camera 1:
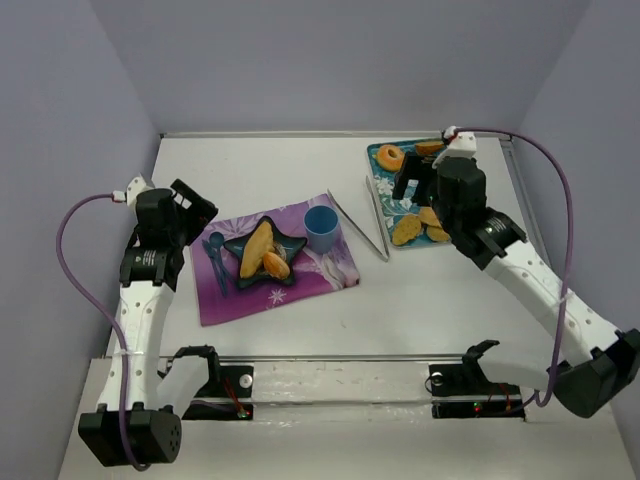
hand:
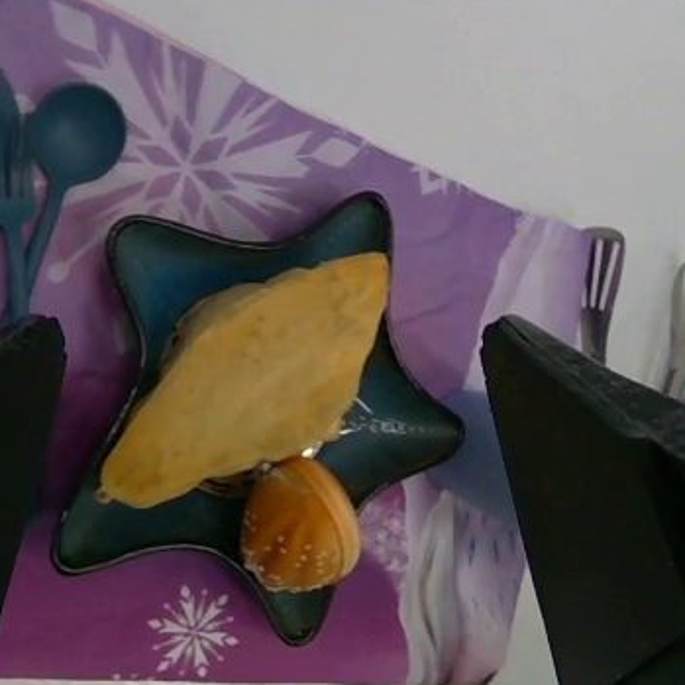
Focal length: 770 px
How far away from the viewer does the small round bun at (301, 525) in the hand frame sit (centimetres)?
31.6 cm.
